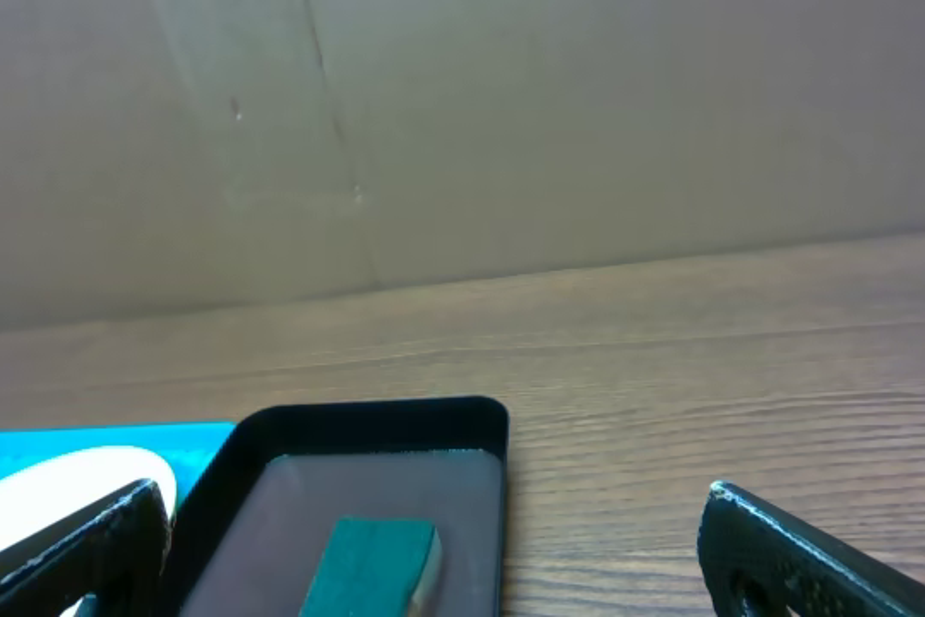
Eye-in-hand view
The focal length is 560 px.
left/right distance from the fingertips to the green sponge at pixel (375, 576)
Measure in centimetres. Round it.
3 to the left

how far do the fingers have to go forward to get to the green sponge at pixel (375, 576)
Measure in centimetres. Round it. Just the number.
12

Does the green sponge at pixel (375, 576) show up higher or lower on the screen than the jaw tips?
lower

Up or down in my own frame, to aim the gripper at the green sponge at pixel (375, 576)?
down

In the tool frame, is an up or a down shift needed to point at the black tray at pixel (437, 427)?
down

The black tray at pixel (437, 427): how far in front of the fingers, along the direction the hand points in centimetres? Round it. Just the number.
23

